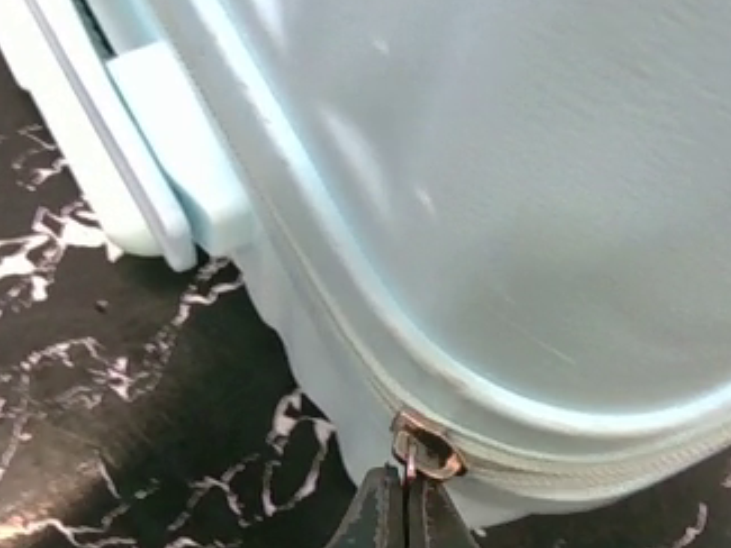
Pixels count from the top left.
Depth of the surface at (66,441) from the viewer in m? Tell me briefly.
=> 0.260 metres, roughly.
How far away from the viewer does the surface at (711,349) sit in m? Tell me briefly.
=> It's roughly 0.118 metres from the lens.
I'm checking: the surface at (124,61) further than 0.4 metres from the camera? Reply YES or NO.
=> NO.
Say whether the surface at (468,344) is located less than 0.28 metres from the camera that shot this. Reply YES or NO.
=> YES.
What is the distance between the camera and the surface at (219,12) in m? Tell me briefly.
=> Roughly 0.143 metres from the viewpoint.
The surface at (446,156) or the surface at (156,290), farther from camera? Tell me briefly.
=> The surface at (156,290), by depth.
Estimate how far the surface at (66,441) lies from the surface at (156,290) in the physical scene. I need it in m. Tell me briefly.
=> The distance is about 0.053 metres.
